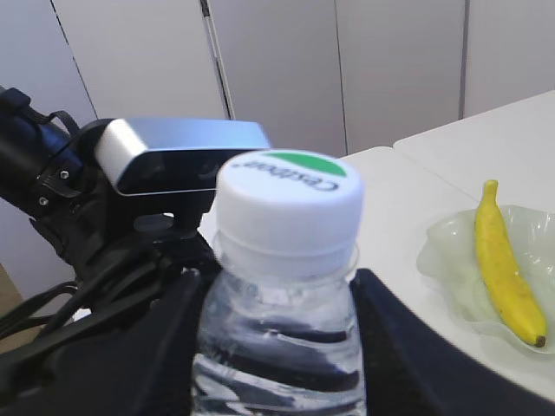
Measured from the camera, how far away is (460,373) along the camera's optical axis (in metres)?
0.070

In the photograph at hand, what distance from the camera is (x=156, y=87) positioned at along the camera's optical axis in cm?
134.3

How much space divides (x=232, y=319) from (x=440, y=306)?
468mm

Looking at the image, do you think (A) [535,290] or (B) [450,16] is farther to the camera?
(B) [450,16]

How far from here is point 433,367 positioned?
0.071m

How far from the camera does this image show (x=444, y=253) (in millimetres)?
528

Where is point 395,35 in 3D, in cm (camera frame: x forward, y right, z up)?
(149.0, 40.2, 54.5)

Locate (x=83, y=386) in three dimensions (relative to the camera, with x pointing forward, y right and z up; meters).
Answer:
(0.067, -0.031, -0.031)

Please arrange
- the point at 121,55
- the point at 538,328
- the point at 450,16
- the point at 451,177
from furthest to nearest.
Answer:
the point at 450,16 > the point at 121,55 > the point at 451,177 > the point at 538,328

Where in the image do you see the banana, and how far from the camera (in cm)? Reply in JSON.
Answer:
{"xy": [505, 264], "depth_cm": 50.0}

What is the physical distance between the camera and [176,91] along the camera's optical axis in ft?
4.474

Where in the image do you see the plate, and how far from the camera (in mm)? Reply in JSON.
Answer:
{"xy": [451, 251], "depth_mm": 538}

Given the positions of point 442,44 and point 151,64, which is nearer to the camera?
point 151,64

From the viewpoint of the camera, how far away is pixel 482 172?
735 millimetres

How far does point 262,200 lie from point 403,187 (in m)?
0.684

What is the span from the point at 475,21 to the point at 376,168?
3.075 ft

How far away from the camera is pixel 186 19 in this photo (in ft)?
4.201

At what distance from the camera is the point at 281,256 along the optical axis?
8.8cm

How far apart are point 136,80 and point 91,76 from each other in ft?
0.419
